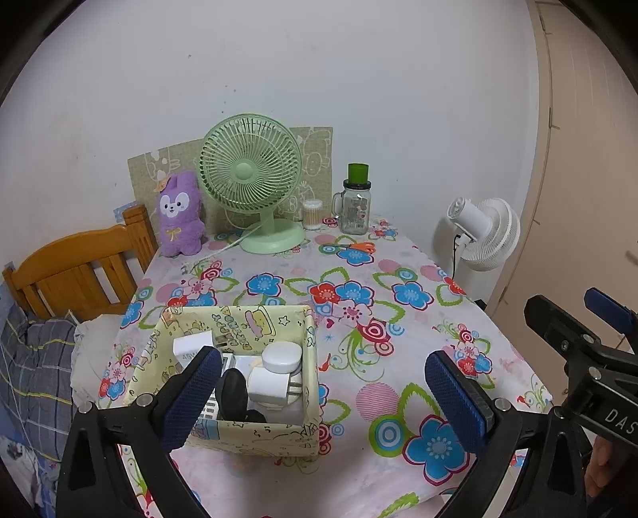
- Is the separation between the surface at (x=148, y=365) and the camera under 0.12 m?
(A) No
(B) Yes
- (A)
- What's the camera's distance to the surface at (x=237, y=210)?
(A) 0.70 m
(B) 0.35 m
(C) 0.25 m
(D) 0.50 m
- (D)
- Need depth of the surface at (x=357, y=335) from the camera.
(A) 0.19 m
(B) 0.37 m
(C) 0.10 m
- (B)
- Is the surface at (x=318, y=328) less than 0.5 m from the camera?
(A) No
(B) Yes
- (B)
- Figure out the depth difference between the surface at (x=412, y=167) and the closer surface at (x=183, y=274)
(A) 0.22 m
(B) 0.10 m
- (A)
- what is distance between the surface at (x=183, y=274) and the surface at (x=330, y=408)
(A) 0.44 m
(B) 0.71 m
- (A)
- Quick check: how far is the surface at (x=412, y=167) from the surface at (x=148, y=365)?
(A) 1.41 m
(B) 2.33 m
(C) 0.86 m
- (C)
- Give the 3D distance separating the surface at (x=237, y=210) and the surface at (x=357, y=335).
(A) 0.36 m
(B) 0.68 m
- (A)
